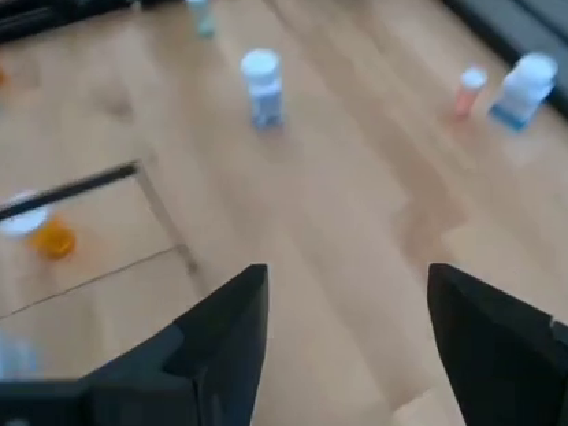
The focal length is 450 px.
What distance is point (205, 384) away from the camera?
2.46 inches

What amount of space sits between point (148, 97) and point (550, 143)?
514mm

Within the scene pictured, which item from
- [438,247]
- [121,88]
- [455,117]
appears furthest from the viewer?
[121,88]

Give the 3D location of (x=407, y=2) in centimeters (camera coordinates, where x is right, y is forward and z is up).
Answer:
(19.0, 66.9, 32.5)

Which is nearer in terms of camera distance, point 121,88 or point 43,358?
point 43,358

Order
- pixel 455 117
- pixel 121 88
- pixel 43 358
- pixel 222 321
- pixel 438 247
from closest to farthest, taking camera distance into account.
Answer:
pixel 222 321, pixel 43 358, pixel 438 247, pixel 455 117, pixel 121 88

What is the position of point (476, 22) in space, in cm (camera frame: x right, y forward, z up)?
(27.9, 62.0, 27.5)

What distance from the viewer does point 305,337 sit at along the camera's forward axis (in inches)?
16.83

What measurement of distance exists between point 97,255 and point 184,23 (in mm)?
372

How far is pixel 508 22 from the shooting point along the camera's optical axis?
6.117 ft

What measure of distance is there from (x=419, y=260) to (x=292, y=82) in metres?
0.29

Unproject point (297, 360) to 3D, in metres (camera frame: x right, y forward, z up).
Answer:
(0.013, 0.417, -0.138)

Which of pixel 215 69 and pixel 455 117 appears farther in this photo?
pixel 215 69

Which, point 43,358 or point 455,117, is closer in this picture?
point 43,358

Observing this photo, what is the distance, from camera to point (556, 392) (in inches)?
2.37

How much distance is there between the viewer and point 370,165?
1.716 ft

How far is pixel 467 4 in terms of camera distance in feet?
2.08

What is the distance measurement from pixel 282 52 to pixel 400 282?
364mm

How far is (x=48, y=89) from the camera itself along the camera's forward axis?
1.999ft

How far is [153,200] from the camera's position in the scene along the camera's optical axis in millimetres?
514

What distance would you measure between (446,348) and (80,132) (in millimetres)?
567

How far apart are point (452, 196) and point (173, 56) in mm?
420

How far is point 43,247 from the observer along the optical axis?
462 millimetres
